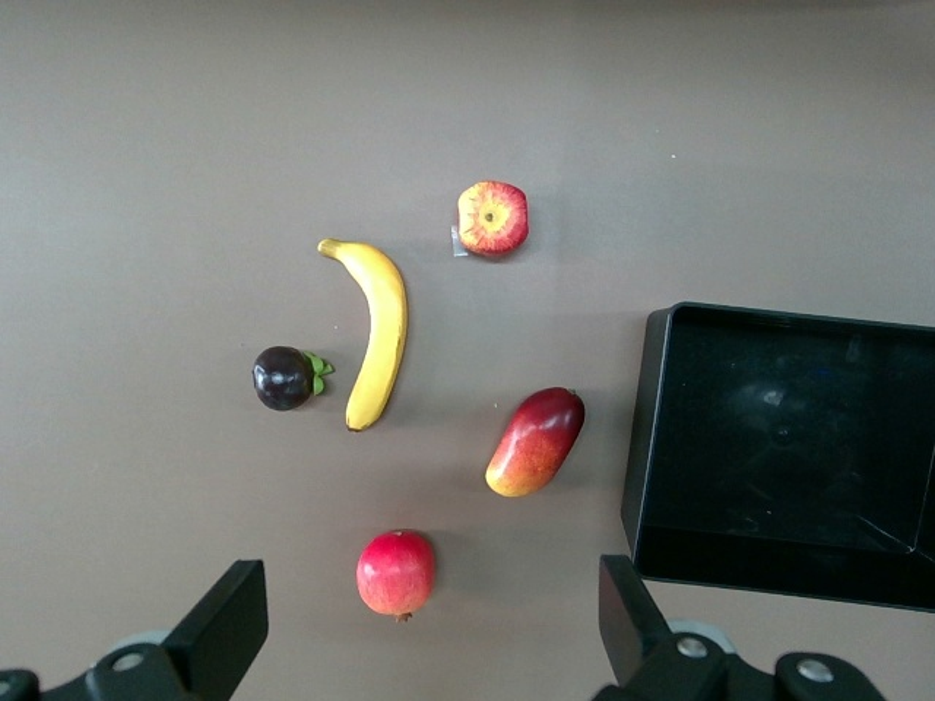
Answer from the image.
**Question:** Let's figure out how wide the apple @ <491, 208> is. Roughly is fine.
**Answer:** 6 centimeters

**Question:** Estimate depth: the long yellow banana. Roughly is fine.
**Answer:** 54 centimeters

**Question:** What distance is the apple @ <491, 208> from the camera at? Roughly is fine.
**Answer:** 50 centimeters

